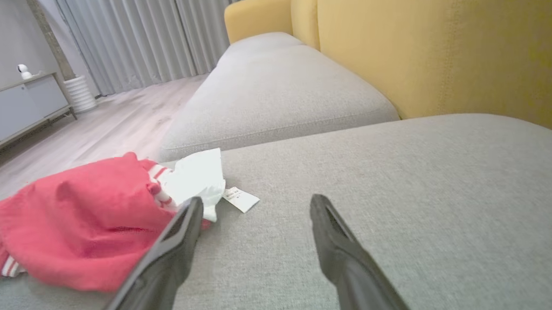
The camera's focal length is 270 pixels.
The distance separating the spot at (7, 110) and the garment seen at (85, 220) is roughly 255.4 cm.
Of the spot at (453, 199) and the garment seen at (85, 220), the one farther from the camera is the spot at (453, 199).
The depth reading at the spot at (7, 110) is 185.5 cm.
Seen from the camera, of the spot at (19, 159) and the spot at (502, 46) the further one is the spot at (19, 159).
